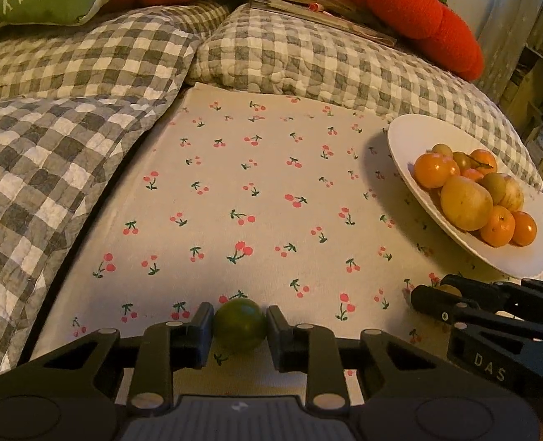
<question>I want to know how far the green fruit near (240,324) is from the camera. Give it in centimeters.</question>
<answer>13.8</answer>
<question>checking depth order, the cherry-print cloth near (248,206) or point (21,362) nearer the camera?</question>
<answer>point (21,362)</answer>
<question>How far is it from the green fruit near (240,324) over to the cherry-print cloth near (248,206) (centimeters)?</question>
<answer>10.4</answer>
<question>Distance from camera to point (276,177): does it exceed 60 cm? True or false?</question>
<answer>False.</answer>
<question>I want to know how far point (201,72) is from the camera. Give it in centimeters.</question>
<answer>31.6</answer>
